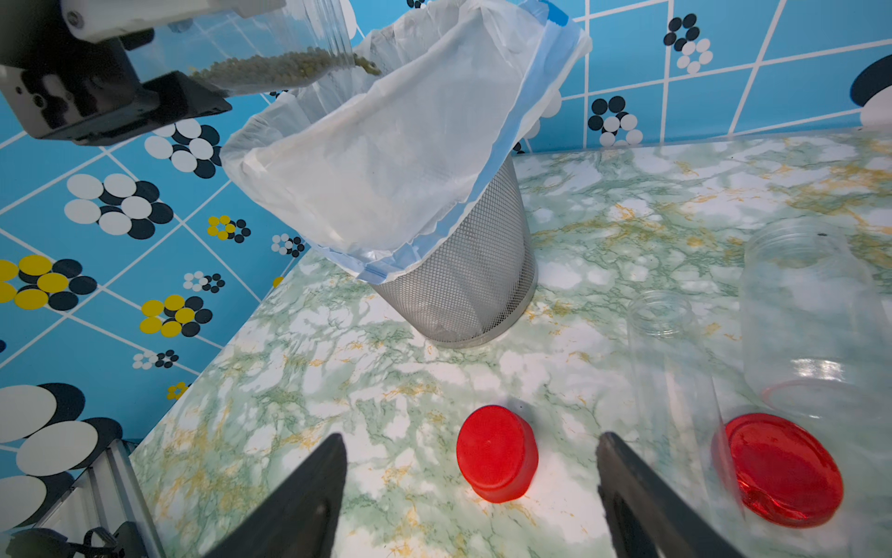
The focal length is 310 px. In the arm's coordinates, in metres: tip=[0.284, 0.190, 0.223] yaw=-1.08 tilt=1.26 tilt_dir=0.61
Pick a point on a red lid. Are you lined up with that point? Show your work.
Red lid: pixel (497, 452)
Going straight down, the gripper lands at: (564, 543)
Error right in the image ≈ -0.040 m
Error up in the image ≈ 0.054 m
Image right, in the arm's axes = (cos(yaw), sin(yaw)) = (cos(-1.08), sin(-1.08)) = (0.471, -0.882)
Image up, in the arm's axes = (-sin(yaw), cos(yaw)) = (0.882, 0.471)
Move = error right · image right + error up · image up = -0.040 · (0.471, -0.882) + 0.054 · (0.882, 0.471) = (0.029, 0.061) m
Goal = tip + move = (0.284, 0.190) + (0.029, 0.061) = (0.313, 0.251) m
Length of the move = √(0.029² + 0.061²) = 0.068 m
Lined up (within 0.02 m)? 0.068 ≥ 0.02, so no
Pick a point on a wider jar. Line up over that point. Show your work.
Wider jar: pixel (813, 316)
Going straight down, the gripper lands at: (564, 543)
Error right in the image ≈ 0.241 m
Error up in the image ≈ 0.135 m
Image right, in the arm's axes = (cos(yaw), sin(yaw)) = (cos(-1.08), sin(-1.08)) = (0.471, -0.882)
Image up, in the arm's axes = (-sin(yaw), cos(yaw)) = (0.882, 0.471)
Move = error right · image right + error up · image up = 0.241 · (0.471, -0.882) + 0.135 · (0.882, 0.471) = (0.233, -0.149) m
Goal = tip + move = (0.284, 0.190) + (0.233, -0.149) = (0.517, 0.041) m
Length of the move = √(0.233² + (-0.149)²) = 0.277 m
Lined up already (within 0.02 m)? 0.277 ≥ 0.02, so no
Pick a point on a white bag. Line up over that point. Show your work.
White bag: pixel (370, 159)
Going straight down, the gripper lands at: (564, 543)
Error right in the image ≈ -0.048 m
Error up in the image ≈ 0.141 m
Image right, in the arm's axes = (cos(yaw), sin(yaw)) = (cos(-1.08), sin(-1.08)) = (0.471, -0.882)
Image up, in the arm's axes = (-sin(yaw), cos(yaw)) = (0.882, 0.471)
Move = error right · image right + error up · image up = -0.048 · (0.471, -0.882) + 0.141 · (0.882, 0.471) = (0.102, 0.109) m
Goal = tip + move = (0.284, 0.190) + (0.102, 0.109) = (0.386, 0.299) m
Length of the move = √(0.102² + 0.109²) = 0.149 m
Lined up already (within 0.02 m)? 0.149 ≥ 0.02, so no
